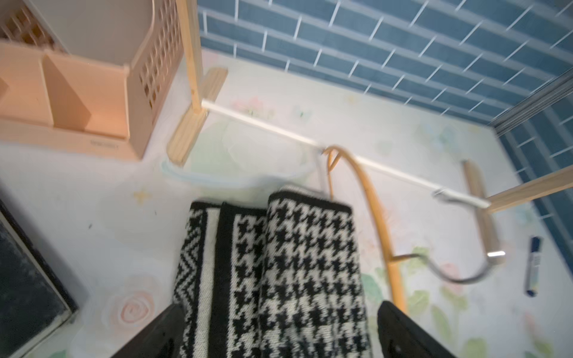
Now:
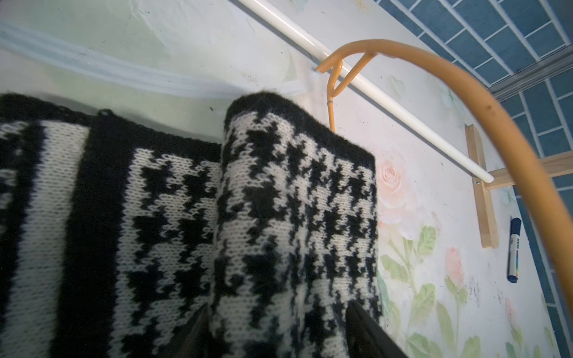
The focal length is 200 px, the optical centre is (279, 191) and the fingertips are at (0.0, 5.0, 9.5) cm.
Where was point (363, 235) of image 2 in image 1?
[343, 249]
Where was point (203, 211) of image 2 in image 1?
[262, 240]
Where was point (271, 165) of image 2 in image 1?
[284, 221]
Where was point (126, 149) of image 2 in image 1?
[232, 216]
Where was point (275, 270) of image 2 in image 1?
[285, 261]
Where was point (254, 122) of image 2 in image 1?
[278, 204]
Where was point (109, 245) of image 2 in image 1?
[228, 254]
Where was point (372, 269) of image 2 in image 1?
[351, 269]
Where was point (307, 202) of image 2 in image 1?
[305, 234]
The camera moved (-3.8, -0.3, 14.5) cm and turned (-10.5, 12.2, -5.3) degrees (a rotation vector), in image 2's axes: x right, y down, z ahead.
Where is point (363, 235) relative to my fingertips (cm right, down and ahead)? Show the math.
Match in image 1: (343, 249)
Lens distortion: small
With the camera's turn undone = (343, 249) rotated by (10.5, -12.2, 5.3) degrees = (293, 213)
Disparity in x = 293 - 363 = -70 px
Pixels from centre = 293 - 279 = 14 px
Depth = (focal length · move right - pixels from centre · move ahead) / disparity = (200 · (-3.8) - 14 · 14.5) / (-70) = (-760 - 203) / (-70) = -963 / (-70) = 13.8 cm
Right of the camera ≈ 5.8 cm
Down from the camera ≈ 2.8 cm
From the fingertips = (right, down, depth) - fingertips = (5.8, 2.8, 13.8) - (0.0, 5.0, 9.5) = (5.8, -2.2, 4.3) cm
Would the fingertips close on that exact spot? no
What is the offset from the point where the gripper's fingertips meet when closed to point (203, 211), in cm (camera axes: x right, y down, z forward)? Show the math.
Match in image 1: (262, 240)
Lens distortion: small
With the camera's turn undone = (262, 240) rotated by (10.5, -12.2, 5.3) degrees = (216, 200)
Disparity in x = 216 - 203 = 13 px
Pixels from centre = 216 - 279 = -63 px
Depth = (focal length · move right - pixels from centre · move ahead) / disparity = (200 · (-3.8) - (-63) · 14.5) / 13 = (-760 - (-913.5)) / 13 = 153.5 / 13 = 11.8 cm
Right of the camera = (x - centre x) · depth / focal length = (203 - 279) · 11.8 / 200 = -4.5 cm
Down from the camera = (y - centre y) · depth / focal length = (211 - 191) · 11.8 / 200 = 1.2 cm
From the fingertips = (right, down, depth) - fingertips = (-4.5, 1.2, 11.8) - (0.0, 5.0, 9.5) = (-4.5, -3.8, 2.3) cm
Would the fingertips close on that exact spot? no
